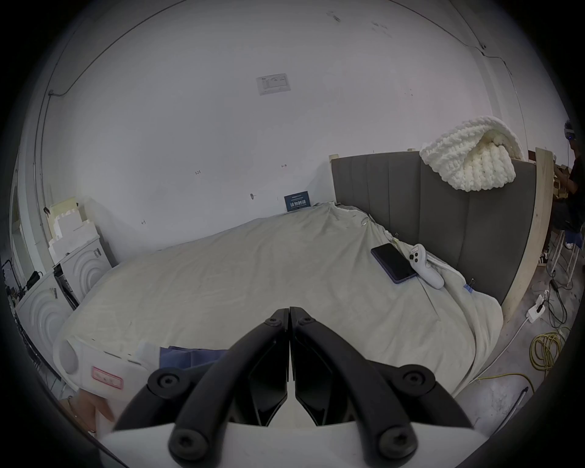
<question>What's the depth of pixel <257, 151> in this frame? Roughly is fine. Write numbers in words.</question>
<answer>one thousand eighty-six millimetres</answer>
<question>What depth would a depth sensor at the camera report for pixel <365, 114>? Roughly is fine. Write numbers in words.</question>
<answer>one thousand seventy-three millimetres</answer>
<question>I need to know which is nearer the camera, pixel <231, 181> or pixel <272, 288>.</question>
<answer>pixel <272, 288></answer>
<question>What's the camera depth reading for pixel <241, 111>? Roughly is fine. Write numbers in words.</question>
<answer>nine hundred sixty-three millimetres</answer>
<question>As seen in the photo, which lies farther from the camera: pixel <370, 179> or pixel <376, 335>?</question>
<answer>pixel <370, 179></answer>
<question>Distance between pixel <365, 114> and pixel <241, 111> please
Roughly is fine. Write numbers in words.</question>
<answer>nine hundred forty millimetres</answer>
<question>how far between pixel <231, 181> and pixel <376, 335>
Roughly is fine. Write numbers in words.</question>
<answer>one thousand one hundred eighty-four millimetres</answer>
